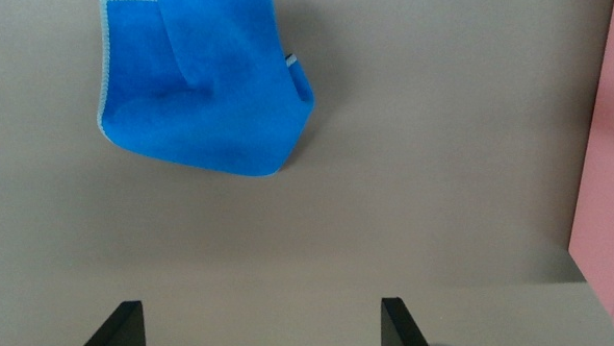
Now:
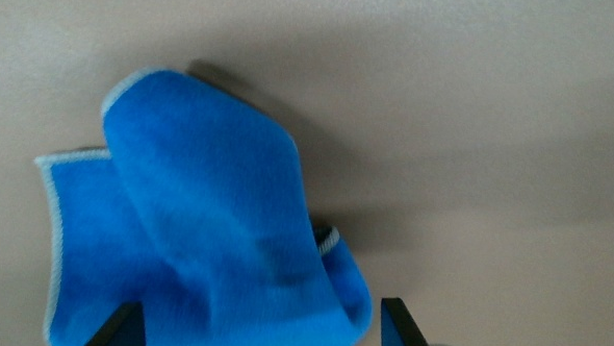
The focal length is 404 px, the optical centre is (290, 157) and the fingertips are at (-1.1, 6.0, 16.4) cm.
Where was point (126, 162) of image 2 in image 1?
out of view
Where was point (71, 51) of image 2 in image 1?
out of view
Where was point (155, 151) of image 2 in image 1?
out of view
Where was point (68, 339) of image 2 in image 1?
[115, 122]
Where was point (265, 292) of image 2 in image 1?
[249, 69]
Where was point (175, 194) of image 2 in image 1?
[196, 11]
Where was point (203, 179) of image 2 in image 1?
out of view
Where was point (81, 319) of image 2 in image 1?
[124, 109]
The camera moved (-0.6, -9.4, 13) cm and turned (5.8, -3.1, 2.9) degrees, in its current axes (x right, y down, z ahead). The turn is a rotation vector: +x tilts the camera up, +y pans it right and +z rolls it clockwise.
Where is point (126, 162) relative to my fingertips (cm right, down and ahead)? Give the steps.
Match in image 1: out of view, so can't triangulate
Depth by eye ≈ 19.2 cm
Right of the camera = (x - centre x) × depth / focal length = (126 - 290) × 19.2 / 404 = -7.8 cm
Down from the camera = (y - centre y) × depth / focal length = (162 - 157) × 19.2 / 404 = 0.2 cm
From the fingertips = (right, down, depth) - fingertips = (-7.8, 0.2, 19.2) - (-1.1, 6.0, 16.4) = (-6.7, -5.8, 2.8) cm
Between the fingers? no
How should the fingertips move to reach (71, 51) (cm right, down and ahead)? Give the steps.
Match in image 1: out of view, so can't triangulate
Depth by eye ≈ 21.5 cm
Right of the camera ≈ -11.8 cm
Down from the camera ≈ -5.7 cm
From the fingertips = (right, down, depth) - fingertips = (-11.8, -5.7, 21.5) - (-1.1, 6.0, 16.4) = (-10.7, -11.7, 5.1) cm
Between the fingers? no
